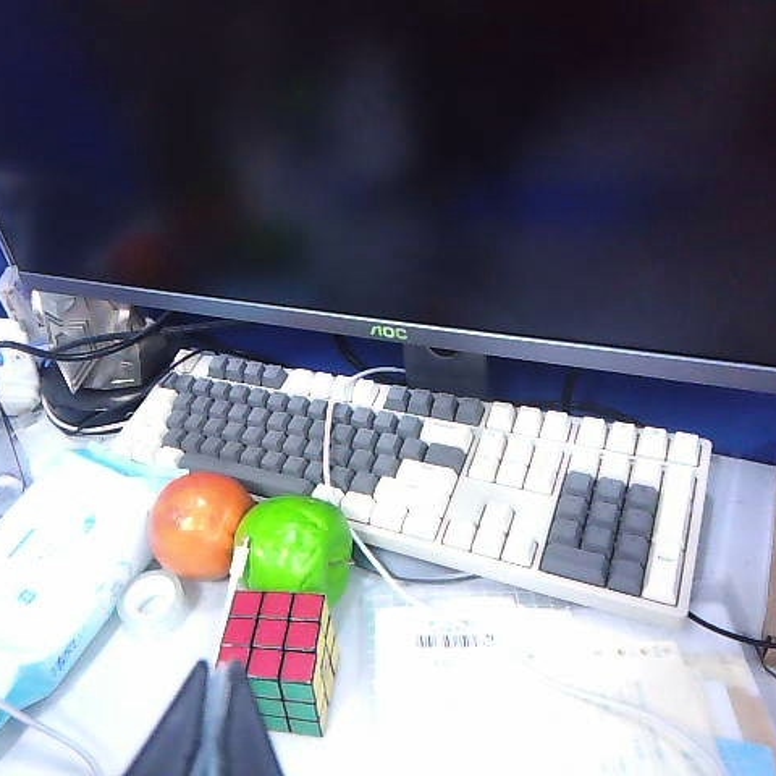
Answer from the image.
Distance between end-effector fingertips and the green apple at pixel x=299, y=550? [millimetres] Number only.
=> 370
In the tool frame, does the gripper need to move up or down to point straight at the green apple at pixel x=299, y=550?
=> down
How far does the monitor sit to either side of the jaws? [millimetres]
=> right 127
